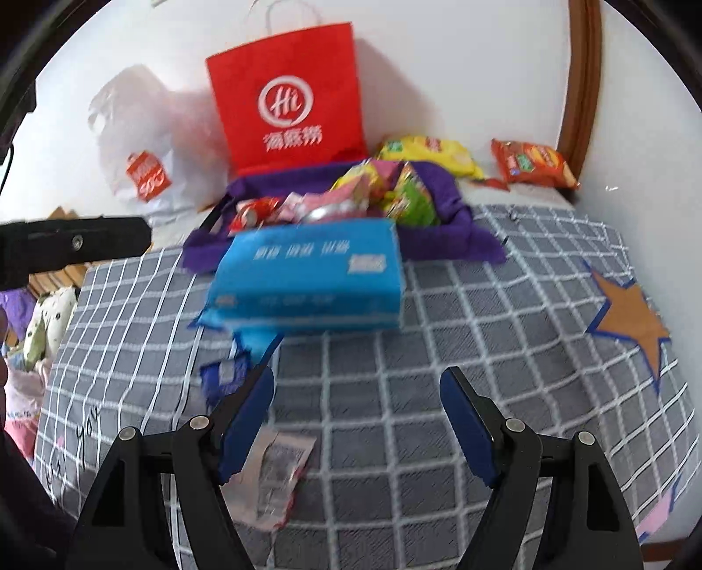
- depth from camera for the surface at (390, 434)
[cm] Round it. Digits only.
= 16
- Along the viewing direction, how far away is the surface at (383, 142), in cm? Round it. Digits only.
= 42
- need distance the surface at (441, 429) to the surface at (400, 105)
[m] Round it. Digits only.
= 0.51
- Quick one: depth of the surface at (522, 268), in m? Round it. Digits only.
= 0.25
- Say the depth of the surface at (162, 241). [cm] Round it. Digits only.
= 37
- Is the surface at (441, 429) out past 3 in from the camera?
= Yes.
